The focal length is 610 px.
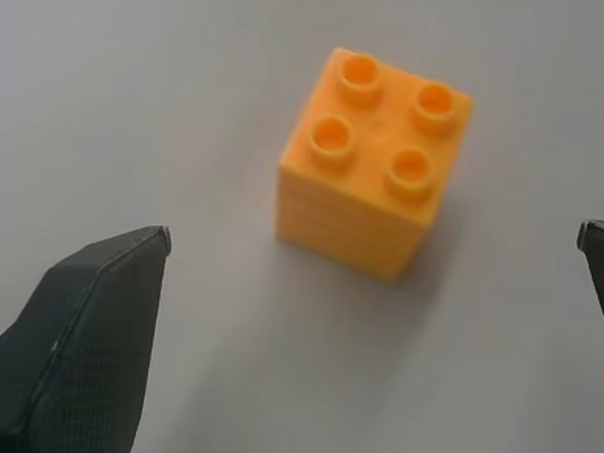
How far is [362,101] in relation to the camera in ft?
0.375

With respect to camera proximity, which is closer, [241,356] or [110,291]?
[110,291]

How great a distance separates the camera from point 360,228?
120 millimetres

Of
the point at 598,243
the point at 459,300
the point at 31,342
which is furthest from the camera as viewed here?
the point at 459,300

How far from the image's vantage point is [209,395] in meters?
0.125

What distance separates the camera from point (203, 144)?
148 mm

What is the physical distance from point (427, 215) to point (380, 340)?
0.118ft

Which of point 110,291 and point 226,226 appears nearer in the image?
point 110,291

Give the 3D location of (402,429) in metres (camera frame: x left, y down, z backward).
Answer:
(-0.020, 0.041, -0.124)

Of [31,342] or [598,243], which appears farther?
[598,243]

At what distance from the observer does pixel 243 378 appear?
127mm

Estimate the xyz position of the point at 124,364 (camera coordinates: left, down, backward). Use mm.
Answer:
(23, 18, -79)

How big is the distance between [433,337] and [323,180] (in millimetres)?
46

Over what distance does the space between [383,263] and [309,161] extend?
32mm

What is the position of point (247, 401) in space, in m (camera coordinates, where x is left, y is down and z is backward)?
(0.011, 0.035, -0.125)

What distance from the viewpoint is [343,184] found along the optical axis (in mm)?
110

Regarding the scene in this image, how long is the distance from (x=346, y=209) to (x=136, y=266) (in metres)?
0.044

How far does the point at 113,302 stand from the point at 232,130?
81mm

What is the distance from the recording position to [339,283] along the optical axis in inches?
5.38

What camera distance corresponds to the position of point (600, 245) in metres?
0.097

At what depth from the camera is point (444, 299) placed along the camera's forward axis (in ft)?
0.443

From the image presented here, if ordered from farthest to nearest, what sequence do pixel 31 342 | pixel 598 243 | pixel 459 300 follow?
pixel 459 300, pixel 598 243, pixel 31 342
